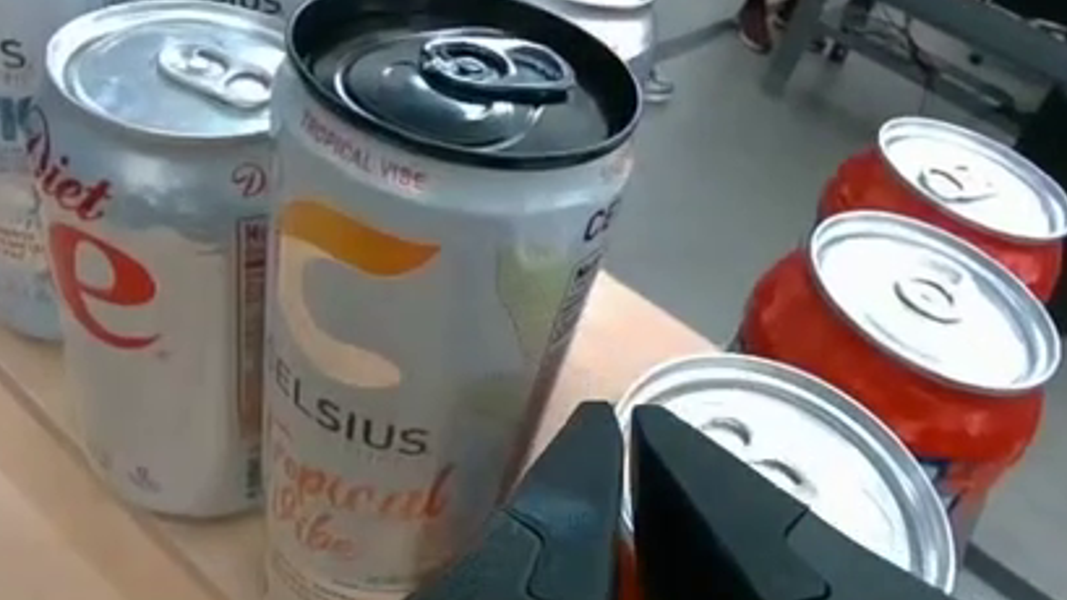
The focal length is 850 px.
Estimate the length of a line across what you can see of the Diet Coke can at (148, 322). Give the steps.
Real size ≈ 12.4 cm
Edge pixels: (139, 504), (165, 1)
Size in the image = √((165 - 139)² + (504 - 1)²) = 504 px
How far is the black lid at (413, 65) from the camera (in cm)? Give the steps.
Real size ≈ 5.2 cm
Edge pixels: (290, 44), (639, 106)
Size in the image = √((639 - 290)² + (106 - 44)²) = 354 px
Depth = focal length × real size / size in the image = 850 × 5.2 / 354 = 12.5 cm
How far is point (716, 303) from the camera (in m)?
1.962
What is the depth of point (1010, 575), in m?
1.591
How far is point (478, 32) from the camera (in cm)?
14.1
